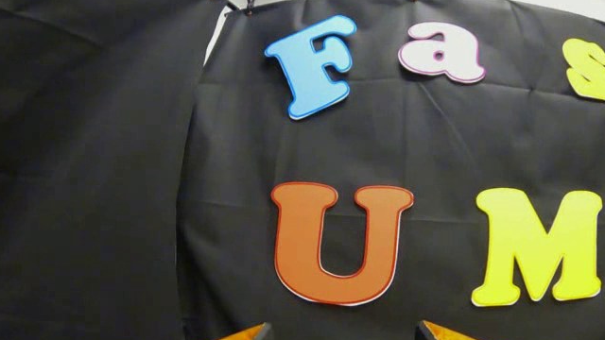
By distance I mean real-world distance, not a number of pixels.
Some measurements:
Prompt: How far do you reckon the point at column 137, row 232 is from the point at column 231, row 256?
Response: It's about 23.5 cm.

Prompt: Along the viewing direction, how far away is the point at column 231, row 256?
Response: It's 65.7 cm away.

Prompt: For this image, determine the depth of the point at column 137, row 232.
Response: Roughly 61.4 cm from the viewpoint.

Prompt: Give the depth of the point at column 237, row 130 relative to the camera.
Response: Approximately 74.8 cm.

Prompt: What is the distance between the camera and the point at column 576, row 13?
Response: It's about 54.3 cm away.

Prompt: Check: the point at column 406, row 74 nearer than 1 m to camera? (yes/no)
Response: Yes.

